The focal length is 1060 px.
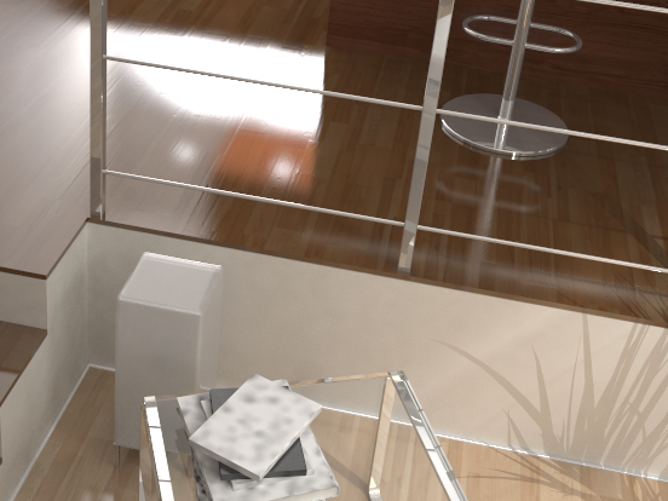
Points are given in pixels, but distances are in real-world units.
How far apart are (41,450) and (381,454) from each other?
2.95 feet

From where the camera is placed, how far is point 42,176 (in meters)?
2.69

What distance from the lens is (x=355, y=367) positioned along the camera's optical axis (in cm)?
267

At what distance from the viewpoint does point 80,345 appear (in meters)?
2.71

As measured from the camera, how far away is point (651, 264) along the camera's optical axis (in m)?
2.65

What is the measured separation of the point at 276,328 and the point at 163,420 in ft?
1.95

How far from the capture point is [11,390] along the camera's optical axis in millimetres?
2286

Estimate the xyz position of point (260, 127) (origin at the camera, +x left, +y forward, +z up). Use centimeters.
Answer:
(21, 304, 35)

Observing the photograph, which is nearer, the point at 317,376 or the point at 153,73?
the point at 317,376

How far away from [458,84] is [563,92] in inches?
13.7

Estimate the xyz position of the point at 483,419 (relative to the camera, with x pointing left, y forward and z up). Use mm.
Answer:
(-365, 2691, -408)

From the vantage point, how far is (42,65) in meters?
3.23

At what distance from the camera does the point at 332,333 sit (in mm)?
2626

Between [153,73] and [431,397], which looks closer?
[431,397]

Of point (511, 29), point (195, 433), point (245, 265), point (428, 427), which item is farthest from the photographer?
point (511, 29)

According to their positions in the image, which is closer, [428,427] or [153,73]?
[428,427]

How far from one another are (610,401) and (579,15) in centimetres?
137

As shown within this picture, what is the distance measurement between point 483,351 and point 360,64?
127 centimetres

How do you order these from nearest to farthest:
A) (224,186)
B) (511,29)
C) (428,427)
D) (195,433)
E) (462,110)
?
(195,433) → (428,427) → (224,186) → (462,110) → (511,29)

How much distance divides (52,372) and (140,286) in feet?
1.28

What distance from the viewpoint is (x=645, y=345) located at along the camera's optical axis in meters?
2.50

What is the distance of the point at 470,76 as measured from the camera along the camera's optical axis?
3492 mm

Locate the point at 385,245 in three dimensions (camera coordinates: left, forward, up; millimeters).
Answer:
(-124, 2597, 15)
